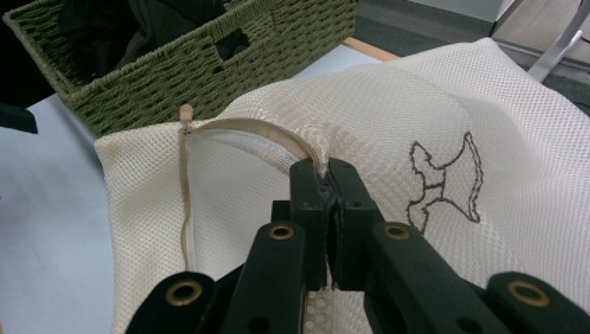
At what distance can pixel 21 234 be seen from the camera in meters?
0.322

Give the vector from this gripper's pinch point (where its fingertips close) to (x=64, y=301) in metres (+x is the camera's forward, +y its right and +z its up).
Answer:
(0.163, -0.219, -0.117)

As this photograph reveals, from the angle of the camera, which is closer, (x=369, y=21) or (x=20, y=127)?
(x=20, y=127)

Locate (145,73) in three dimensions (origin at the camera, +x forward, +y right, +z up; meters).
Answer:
(0.285, -0.141, 0.088)

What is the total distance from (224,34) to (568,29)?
61.56 inches

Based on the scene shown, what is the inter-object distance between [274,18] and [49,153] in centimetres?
33.6

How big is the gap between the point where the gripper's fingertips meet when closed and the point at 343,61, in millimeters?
362

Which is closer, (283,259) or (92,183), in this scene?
(283,259)

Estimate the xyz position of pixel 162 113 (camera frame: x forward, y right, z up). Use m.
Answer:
(0.316, -0.139, 0.056)

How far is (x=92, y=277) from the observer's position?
286 millimetres

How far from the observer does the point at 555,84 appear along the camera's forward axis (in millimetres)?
1216

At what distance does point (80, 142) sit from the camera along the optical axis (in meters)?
0.395

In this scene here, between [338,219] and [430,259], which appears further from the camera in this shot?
[338,219]

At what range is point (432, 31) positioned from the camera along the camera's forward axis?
4.891 ft

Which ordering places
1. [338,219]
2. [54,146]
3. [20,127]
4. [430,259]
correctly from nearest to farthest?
[430,259] < [338,219] < [20,127] < [54,146]

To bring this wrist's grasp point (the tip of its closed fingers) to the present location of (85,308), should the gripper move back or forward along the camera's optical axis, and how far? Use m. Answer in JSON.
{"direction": "forward", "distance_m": 0.158}

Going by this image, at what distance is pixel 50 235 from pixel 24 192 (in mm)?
84

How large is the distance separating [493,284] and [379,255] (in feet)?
0.072

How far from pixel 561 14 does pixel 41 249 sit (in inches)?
78.71

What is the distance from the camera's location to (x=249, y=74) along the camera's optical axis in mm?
365

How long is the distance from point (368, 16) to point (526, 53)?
0.765 m

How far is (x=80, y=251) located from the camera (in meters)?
0.303

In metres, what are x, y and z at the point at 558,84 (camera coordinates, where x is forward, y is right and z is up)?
(1.215, 1.069, 0.334)

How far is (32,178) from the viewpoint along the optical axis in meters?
0.367

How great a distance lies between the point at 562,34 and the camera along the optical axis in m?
1.252

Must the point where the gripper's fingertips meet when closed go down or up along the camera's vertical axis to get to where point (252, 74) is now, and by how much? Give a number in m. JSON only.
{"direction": "up", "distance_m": 0.119}

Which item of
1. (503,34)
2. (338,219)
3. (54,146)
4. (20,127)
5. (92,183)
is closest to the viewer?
(338,219)
